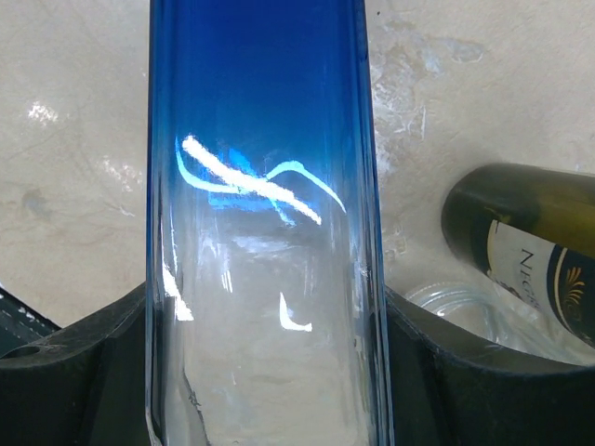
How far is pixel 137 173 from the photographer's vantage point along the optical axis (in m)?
0.269

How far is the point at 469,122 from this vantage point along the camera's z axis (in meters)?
0.279

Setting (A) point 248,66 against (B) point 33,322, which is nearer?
(A) point 248,66

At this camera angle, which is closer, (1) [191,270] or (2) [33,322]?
(1) [191,270]

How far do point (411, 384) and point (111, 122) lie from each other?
250 mm

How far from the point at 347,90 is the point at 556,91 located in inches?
9.55

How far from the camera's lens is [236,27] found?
0.341ft

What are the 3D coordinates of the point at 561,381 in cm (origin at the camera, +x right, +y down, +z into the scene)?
(2.9, 1.8, 4.6)

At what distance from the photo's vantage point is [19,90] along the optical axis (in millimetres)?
251

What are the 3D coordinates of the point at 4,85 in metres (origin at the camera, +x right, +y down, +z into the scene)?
(-0.191, -0.090, 0.249)

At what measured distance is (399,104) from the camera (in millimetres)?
273

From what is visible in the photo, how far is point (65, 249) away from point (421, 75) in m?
0.272

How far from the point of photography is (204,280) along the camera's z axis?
0.099 metres

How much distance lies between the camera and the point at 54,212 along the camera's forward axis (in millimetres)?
270

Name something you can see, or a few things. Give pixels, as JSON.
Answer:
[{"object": "blue glass bottle", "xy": [264, 186]}]

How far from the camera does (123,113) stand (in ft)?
0.851

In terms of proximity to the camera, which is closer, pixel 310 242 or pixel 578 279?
pixel 310 242

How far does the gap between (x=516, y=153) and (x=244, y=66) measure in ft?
0.807
